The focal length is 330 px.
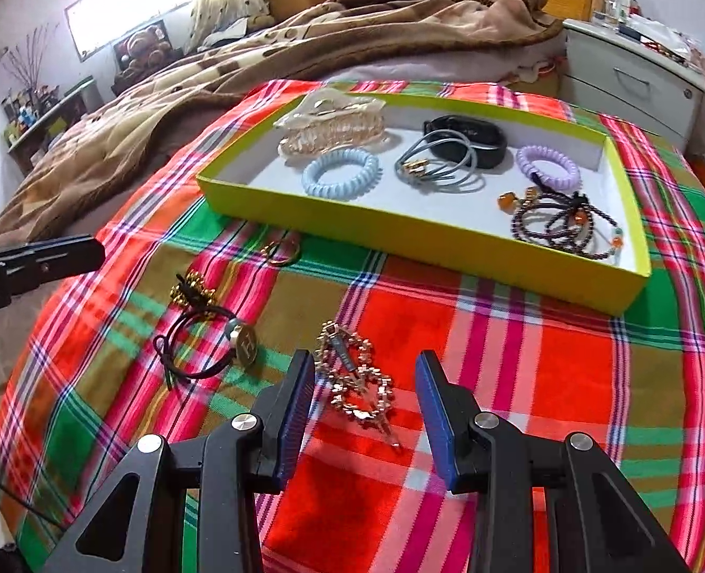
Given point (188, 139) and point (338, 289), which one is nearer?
point (338, 289)

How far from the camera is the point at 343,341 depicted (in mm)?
142

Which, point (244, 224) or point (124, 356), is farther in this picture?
point (244, 224)

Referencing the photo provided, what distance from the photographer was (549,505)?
0.058 m

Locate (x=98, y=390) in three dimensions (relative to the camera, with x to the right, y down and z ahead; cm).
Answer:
(-15.8, 6.5, 14.8)

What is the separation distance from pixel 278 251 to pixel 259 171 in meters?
0.100

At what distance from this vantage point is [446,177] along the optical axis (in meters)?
0.196

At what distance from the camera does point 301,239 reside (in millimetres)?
194

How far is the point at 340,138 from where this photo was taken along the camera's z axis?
0.777 ft

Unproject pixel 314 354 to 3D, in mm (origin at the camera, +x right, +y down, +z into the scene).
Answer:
(-18, 31, 146)

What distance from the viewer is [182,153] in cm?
31.6

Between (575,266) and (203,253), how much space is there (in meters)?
0.212

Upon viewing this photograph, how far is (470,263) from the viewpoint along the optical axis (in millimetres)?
149

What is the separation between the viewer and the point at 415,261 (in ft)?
0.555

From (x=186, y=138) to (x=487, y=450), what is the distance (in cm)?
58.4

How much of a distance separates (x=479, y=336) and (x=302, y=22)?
1401mm

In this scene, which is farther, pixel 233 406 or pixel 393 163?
pixel 393 163

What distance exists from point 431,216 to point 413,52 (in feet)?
1.663

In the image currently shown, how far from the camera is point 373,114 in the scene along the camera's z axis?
0.744 feet

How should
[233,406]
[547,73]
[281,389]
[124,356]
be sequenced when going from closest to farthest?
1. [281,389]
2. [233,406]
3. [124,356]
4. [547,73]

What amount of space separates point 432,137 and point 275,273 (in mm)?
148

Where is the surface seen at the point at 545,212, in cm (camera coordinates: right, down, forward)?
(12.1, -4.6, 17.4)

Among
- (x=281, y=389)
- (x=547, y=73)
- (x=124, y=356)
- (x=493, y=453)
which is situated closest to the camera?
(x=493, y=453)
